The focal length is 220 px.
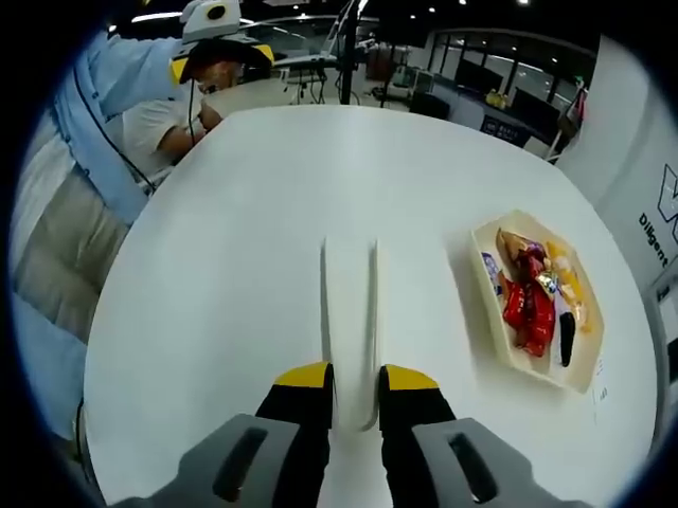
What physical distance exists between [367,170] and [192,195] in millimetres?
233

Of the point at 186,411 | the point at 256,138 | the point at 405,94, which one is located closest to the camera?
the point at 186,411

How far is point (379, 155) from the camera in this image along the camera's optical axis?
30.6 centimetres

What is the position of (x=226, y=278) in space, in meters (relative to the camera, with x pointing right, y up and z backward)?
(-0.105, -0.011, -0.164)

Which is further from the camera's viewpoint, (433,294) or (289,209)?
(289,209)

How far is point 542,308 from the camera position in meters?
0.13

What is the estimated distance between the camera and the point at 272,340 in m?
0.14

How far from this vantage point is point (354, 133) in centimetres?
35.0

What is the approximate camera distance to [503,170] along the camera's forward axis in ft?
1.17

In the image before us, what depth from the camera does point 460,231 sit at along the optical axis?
22.2 cm

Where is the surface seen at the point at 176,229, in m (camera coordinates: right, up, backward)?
(-0.197, 0.040, -0.190)

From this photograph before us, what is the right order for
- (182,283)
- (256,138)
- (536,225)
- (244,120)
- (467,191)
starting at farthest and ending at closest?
(244,120), (256,138), (467,191), (536,225), (182,283)

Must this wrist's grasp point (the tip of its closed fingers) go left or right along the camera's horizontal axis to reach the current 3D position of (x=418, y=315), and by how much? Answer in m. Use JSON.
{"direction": "right", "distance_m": 0.039}

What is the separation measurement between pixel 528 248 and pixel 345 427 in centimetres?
23.3

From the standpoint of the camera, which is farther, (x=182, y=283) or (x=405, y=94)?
(x=405, y=94)

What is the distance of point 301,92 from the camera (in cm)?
255.9

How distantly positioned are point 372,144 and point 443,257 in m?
0.23

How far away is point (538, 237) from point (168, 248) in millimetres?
428

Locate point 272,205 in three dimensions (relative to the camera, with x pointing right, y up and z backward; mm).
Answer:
(-84, 62, -218)

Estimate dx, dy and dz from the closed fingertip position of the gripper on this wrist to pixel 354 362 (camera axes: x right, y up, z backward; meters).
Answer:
(-0.010, -0.009, -0.010)

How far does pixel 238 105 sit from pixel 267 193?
3864mm

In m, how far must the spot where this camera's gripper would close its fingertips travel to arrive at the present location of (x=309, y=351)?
0.04

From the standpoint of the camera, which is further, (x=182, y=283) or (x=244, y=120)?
(x=244, y=120)

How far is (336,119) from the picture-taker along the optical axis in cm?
39.6

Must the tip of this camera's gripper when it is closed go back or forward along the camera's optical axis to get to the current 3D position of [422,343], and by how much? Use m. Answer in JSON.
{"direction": "forward", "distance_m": 0.021}

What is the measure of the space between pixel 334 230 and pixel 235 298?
106 millimetres

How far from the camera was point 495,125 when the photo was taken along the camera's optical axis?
1.42 meters
